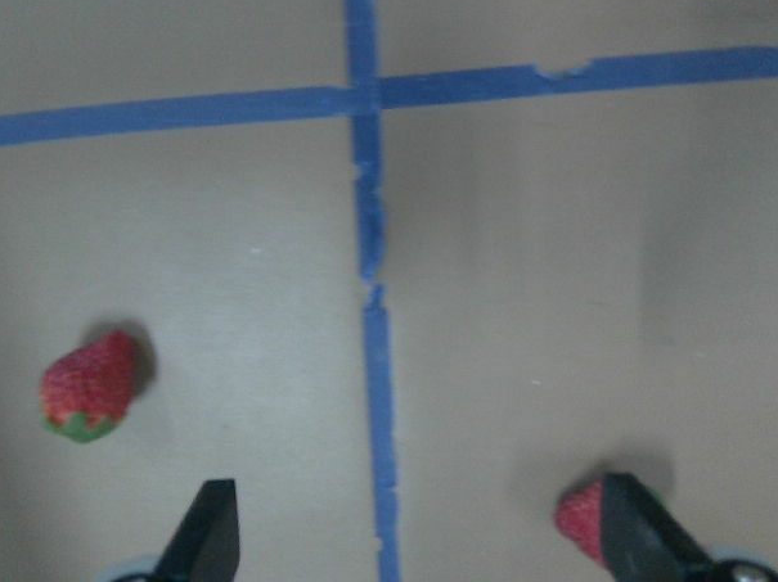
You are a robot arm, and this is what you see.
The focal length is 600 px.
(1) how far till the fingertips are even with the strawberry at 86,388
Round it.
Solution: 5 cm
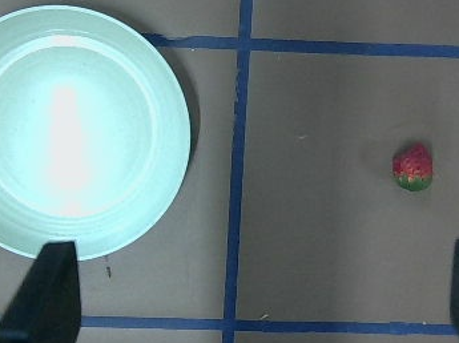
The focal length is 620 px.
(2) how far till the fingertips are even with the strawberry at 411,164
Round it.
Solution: 32 cm
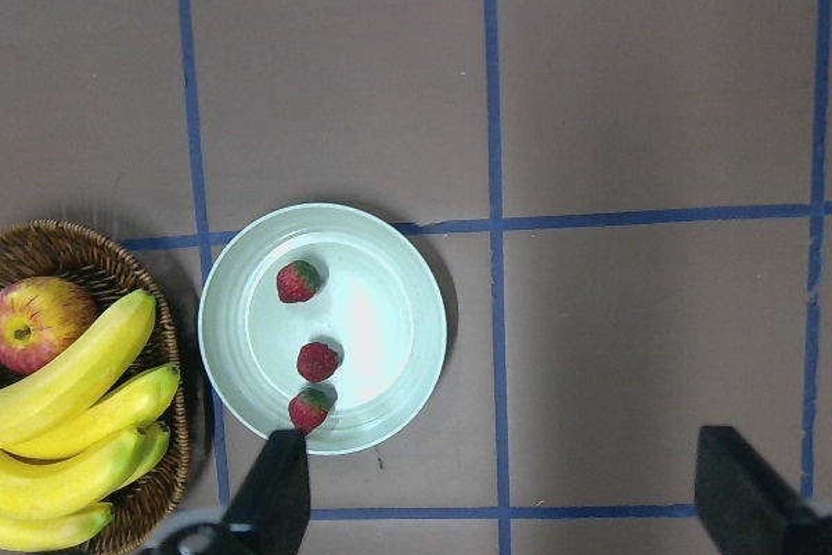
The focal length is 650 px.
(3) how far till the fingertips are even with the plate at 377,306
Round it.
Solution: 35 cm
